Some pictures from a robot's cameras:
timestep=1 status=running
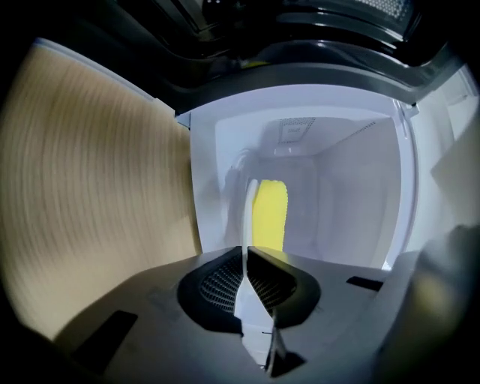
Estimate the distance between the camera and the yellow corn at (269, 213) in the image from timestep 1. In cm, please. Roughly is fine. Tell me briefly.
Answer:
Somewhere near 14 cm.
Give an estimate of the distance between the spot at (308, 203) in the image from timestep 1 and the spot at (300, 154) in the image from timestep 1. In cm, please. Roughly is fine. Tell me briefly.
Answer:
Somewhere around 14 cm.
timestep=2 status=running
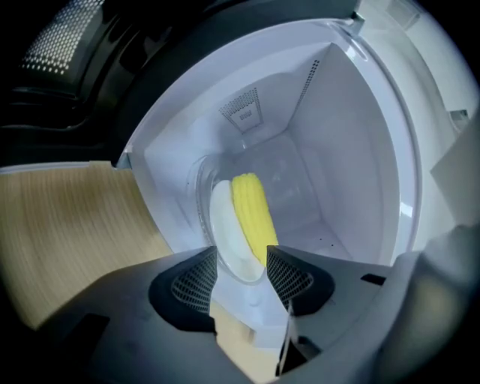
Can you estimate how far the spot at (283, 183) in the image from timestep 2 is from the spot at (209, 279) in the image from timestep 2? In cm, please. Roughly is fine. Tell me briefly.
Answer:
My estimate is 26 cm.
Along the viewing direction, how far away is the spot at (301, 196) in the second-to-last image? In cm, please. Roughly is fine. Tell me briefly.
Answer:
Looks like 29 cm.
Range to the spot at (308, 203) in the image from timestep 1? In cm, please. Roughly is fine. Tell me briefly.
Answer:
Maybe 29 cm.
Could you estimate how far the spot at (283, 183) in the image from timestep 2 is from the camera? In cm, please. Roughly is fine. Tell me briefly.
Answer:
28 cm, roughly.
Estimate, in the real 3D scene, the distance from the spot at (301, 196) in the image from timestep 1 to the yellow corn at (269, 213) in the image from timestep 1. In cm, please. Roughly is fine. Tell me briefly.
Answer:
21 cm
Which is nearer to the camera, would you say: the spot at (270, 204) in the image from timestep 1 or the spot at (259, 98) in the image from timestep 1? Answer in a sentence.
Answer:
The closer one is the spot at (259, 98) in the image from timestep 1.
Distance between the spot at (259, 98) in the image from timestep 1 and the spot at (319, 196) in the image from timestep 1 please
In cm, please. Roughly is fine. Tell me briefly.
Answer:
Estimated: 29 cm.
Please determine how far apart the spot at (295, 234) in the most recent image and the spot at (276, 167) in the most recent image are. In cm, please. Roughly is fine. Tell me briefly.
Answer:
approx 19 cm
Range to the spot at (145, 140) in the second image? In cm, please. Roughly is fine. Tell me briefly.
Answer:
7 cm from the camera.
